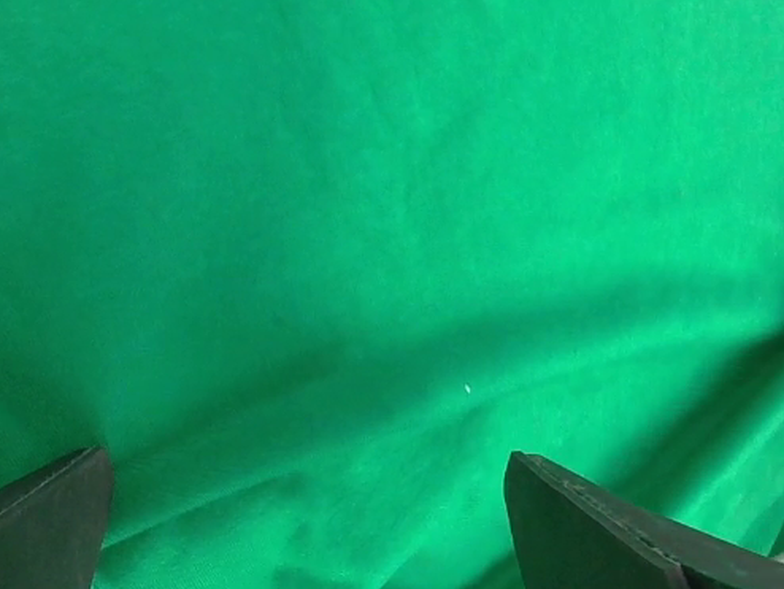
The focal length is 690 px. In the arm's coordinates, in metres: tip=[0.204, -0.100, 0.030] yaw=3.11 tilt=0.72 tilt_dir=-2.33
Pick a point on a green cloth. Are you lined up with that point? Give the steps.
Green cloth: at (310, 248)
Where the gripper would land if lowered straight down: (262, 432)
Offset right in the image ≈ 0.013 m
Offset up in the image ≈ 0.042 m
Image right, in the arm's axes = (cos(yaw), sin(yaw)) = (cos(3.11), sin(3.11)) = (-1.000, 0.032)
Image up, in the arm's axes = (-sin(yaw), cos(yaw)) = (-0.032, -1.000)
Move = offset right × image right + offset up × image up = 0.013 × (-1.000, 0.032) + 0.042 × (-0.032, -1.000) = (-0.014, -0.042) m
New position = tip + move = (0.204, -0.100) + (-0.014, -0.042) = (0.190, -0.142) m
Length of the move = √((-0.014)² + (-0.042)²) = 0.044 m
Lined up (within 0.02 m)? 0.044 ≥ 0.02, so no
